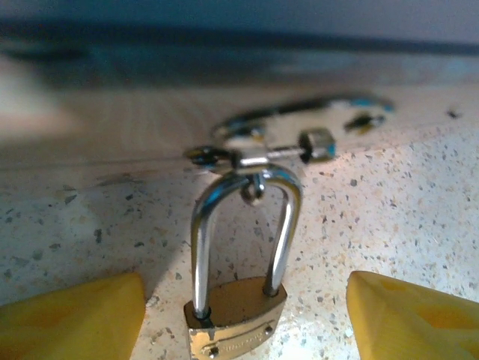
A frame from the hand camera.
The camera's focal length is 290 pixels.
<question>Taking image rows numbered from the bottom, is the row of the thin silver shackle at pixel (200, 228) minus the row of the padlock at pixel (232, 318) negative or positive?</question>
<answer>positive</answer>
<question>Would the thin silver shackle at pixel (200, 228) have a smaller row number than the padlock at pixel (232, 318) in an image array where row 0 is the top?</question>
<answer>yes</answer>
